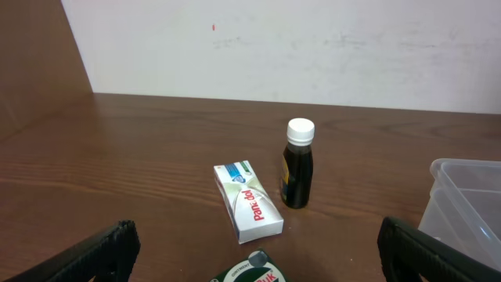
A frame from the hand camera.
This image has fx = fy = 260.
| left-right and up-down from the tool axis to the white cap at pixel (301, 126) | right: 2.1 inches, down: 1.4 inches |
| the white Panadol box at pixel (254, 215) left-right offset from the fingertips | right: 0.1 inches |
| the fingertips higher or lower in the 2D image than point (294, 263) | higher |
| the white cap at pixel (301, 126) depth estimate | 10.9 inches |
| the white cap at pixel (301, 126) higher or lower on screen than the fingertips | higher |
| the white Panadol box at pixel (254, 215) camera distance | 10.9 inches |
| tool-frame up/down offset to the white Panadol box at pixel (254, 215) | down: 4.8 inches |
